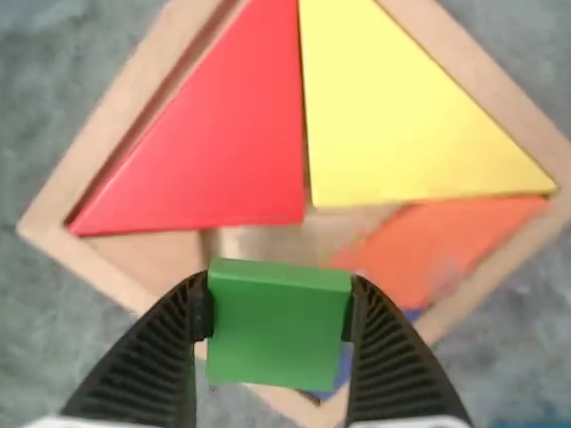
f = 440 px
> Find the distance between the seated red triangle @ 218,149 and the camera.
4.9 inches
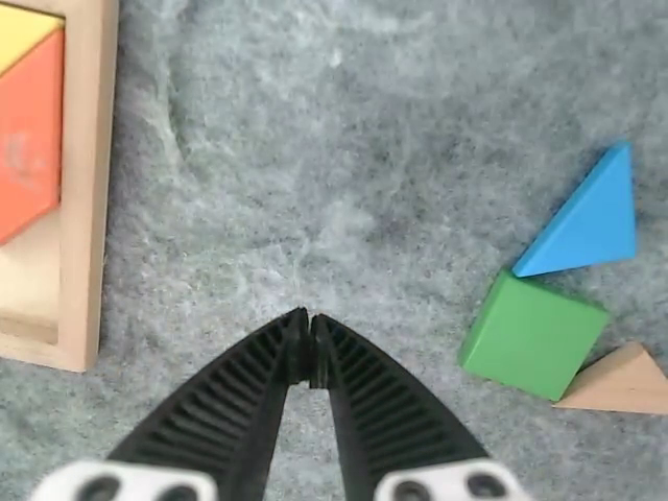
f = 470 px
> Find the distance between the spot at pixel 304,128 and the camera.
5.5 inches
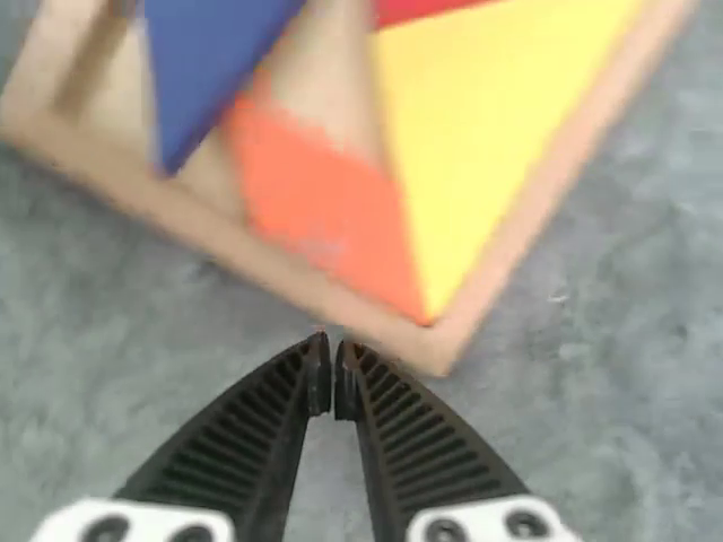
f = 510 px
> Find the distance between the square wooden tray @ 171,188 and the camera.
4.7 inches
